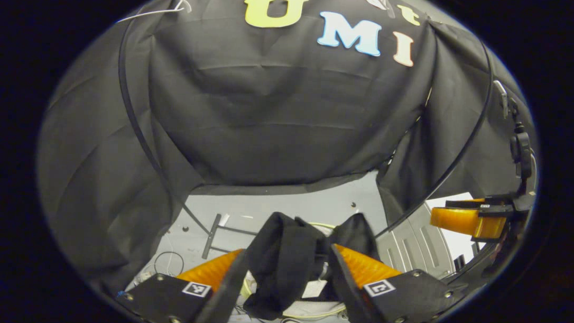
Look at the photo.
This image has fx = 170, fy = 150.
farther object (point [220, 276] | point [277, 90]) = Point [277, 90]
excess range of point [302, 94] relative to point [334, 64] = 5.8 cm
sensor-to-point [311, 75] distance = 31.3 cm
